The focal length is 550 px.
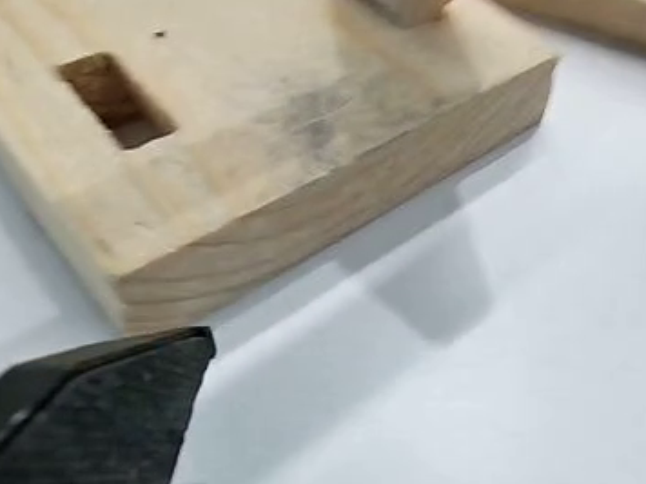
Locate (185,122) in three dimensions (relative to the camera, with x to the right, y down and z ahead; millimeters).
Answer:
(-31, -27, 143)

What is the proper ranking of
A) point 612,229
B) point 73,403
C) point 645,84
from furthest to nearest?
point 645,84 > point 612,229 > point 73,403

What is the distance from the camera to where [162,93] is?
0.490 ft

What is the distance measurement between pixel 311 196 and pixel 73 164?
0.050 metres

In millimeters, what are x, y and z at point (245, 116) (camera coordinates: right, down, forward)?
(-18, -30, 145)

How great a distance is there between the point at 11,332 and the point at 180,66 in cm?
7.5

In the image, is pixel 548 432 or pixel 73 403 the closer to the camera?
pixel 73 403

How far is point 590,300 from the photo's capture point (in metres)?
0.135

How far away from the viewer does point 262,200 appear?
0.128 metres

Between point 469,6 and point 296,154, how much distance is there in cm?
8.8

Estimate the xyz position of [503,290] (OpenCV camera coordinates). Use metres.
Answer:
(0.047, 0.012, 0.138)

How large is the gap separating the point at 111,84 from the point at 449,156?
91 millimetres

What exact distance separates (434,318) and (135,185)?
2.86 inches

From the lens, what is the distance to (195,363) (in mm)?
91

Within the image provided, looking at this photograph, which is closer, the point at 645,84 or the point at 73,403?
the point at 73,403

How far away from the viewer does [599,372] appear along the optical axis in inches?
4.76

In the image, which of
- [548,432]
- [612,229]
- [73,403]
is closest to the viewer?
[73,403]

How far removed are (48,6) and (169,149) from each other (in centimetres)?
6.4

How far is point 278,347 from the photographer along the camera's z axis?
13.0 centimetres

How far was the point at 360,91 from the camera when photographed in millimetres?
153

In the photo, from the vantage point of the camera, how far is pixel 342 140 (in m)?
0.140

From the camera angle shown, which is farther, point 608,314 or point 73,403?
point 608,314

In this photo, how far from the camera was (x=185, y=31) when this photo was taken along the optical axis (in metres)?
0.165
